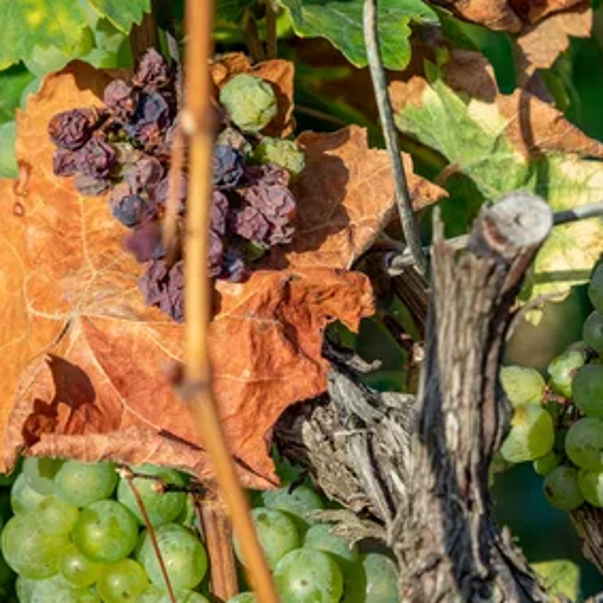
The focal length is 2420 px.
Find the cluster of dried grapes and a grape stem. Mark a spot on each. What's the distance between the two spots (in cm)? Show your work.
Cluster of dried grapes: at (145, 163), depth ~ 55.9 cm
Grape stem: at (156, 550), depth ~ 59.3 cm
Difference across the image ~ 9.1 cm
Depth difference = 59.3 - 55.9 = 3.4 cm
Total distance = sqrt(difference across the image**2 + depth difference**2) = sqrt(9.1**2 + 3.4**2) = 9.7 cm
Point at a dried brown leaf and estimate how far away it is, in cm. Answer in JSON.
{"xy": [118, 346], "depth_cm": 56.7}
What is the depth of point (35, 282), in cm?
57.7
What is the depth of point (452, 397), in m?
0.507
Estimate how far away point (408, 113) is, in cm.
62.4
